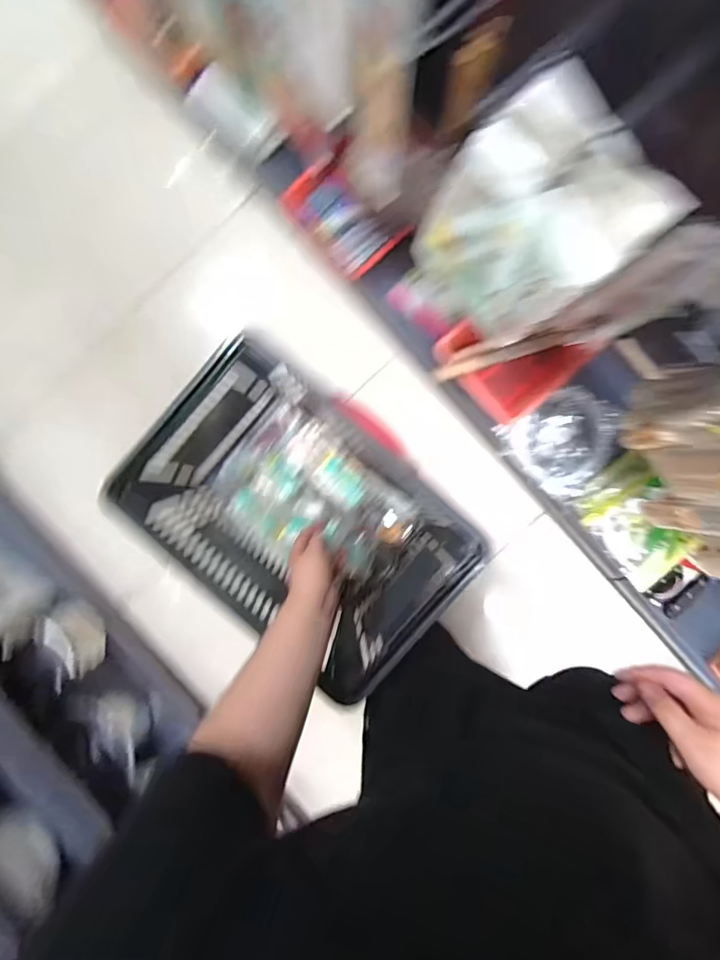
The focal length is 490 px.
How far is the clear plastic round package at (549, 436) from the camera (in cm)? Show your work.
Edges: (528, 477), (607, 403)
Physical span ≈ 27.1 cm
Apparent span = √((607 − 528)² + (477 − 403)²) = 108 px
Distance = focal length × physical span ÷ apparent span = 490 × 27.1 ÷ 108 = 123.0 cm
